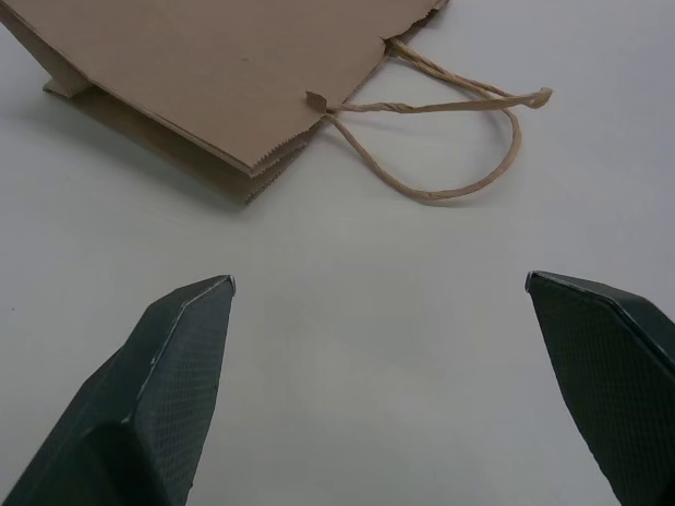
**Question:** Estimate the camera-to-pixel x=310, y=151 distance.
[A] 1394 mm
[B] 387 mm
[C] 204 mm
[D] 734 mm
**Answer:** [C] 204 mm

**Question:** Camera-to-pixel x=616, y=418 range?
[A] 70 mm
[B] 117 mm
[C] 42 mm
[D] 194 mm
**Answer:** [A] 70 mm

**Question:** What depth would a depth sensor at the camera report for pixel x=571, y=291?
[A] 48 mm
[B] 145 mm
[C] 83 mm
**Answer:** [C] 83 mm

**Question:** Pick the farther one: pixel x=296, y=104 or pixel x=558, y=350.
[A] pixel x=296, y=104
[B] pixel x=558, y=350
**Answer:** [A] pixel x=296, y=104

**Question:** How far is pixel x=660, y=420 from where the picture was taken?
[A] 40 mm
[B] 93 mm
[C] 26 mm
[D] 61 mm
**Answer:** [D] 61 mm

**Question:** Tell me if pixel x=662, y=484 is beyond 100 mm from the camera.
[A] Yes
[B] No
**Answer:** [B] No

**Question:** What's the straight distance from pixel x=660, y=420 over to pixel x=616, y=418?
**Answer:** 10 mm

